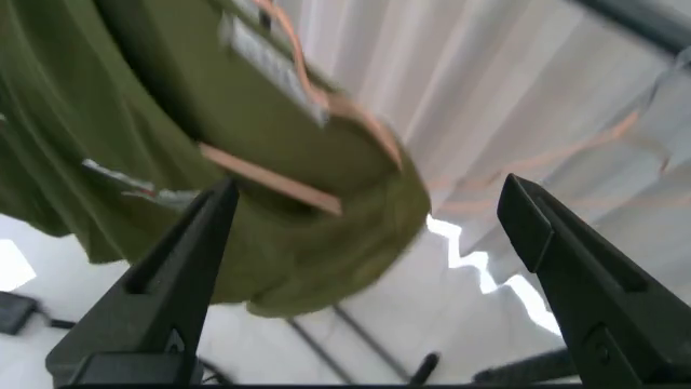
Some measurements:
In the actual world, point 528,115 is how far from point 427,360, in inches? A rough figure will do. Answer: 33 in.
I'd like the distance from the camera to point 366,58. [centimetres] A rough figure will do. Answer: 129 cm.
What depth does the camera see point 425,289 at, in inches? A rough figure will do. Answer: 52 in.
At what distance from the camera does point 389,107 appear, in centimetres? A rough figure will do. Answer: 132 cm.
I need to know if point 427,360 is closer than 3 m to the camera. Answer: Yep.
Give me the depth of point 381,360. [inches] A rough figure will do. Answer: 45 in.
